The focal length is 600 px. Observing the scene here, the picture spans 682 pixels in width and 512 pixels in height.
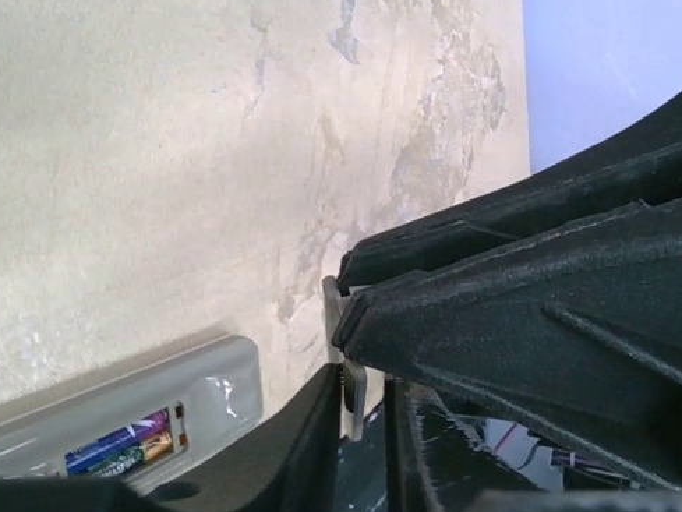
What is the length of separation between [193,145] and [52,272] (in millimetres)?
86

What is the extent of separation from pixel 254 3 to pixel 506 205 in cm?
24.2

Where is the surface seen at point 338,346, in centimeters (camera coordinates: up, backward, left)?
(-1.7, -11.2, 0.0)

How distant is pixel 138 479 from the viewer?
0.243 meters

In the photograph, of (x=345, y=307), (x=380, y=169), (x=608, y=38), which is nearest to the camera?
(x=345, y=307)

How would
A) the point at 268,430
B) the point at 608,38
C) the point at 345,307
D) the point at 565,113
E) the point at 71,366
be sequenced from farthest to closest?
the point at 565,113 → the point at 608,38 → the point at 71,366 → the point at 345,307 → the point at 268,430

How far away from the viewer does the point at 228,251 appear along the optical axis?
307 mm

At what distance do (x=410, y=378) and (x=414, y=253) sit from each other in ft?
0.080

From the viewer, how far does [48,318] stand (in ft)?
0.768

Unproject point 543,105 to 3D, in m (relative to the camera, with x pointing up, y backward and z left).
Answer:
(0.182, -0.705, -0.245)

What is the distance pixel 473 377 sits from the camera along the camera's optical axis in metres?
0.113

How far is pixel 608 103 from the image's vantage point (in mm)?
661

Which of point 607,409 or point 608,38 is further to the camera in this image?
point 608,38

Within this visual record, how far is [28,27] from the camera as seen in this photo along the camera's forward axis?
22.5 centimetres

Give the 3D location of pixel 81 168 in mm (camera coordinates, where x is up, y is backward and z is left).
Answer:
(34, -243, 99)

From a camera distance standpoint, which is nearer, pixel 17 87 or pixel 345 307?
pixel 345 307

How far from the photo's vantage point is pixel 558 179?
0.394 feet

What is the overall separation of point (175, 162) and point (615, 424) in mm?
221

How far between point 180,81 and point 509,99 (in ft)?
1.432

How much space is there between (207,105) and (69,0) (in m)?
0.072

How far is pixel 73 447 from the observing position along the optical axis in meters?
0.222

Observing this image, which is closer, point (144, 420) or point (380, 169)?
point (144, 420)

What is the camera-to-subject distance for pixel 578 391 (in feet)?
0.376
